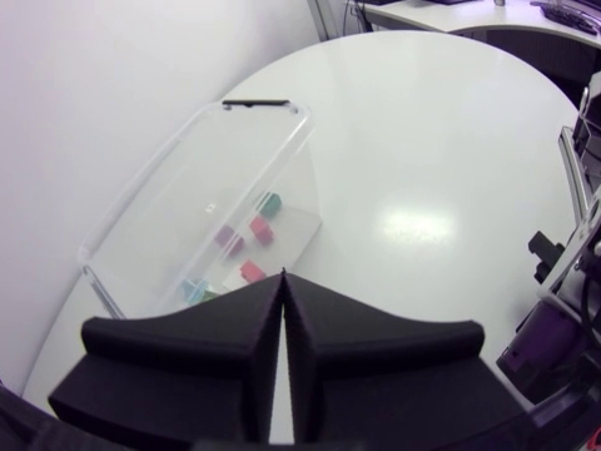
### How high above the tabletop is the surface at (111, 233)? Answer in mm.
Roughly 157 millimetres.

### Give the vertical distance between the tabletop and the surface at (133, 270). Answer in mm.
Roughly 101 millimetres.

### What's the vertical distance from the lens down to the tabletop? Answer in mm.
Roughly 329 millimetres.

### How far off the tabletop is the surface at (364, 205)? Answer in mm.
Roughly 0 millimetres.

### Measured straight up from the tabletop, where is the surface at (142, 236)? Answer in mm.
Roughly 120 millimetres.

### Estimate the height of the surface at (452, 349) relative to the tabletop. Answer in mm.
Roughly 277 millimetres.

